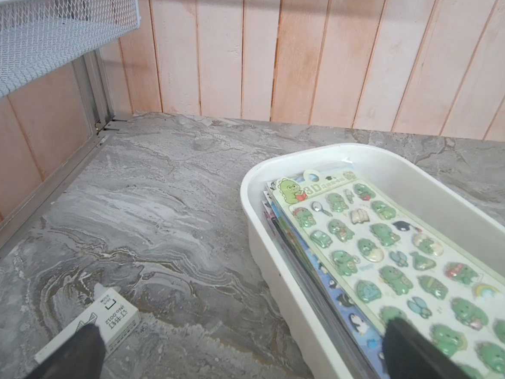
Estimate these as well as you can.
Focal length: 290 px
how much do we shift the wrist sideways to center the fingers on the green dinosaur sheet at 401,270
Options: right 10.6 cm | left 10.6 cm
right 10.6 cm

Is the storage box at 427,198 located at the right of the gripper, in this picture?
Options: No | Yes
Yes

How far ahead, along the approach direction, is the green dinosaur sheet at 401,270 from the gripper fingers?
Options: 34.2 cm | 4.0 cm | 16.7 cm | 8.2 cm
8.2 cm

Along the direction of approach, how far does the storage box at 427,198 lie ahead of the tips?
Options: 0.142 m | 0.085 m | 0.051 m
0.142 m

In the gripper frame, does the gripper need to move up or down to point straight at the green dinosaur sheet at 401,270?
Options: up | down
down

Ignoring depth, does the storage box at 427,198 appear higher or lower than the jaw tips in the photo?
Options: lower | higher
higher

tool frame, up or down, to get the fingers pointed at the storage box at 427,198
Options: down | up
down

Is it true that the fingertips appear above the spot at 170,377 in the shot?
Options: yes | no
yes

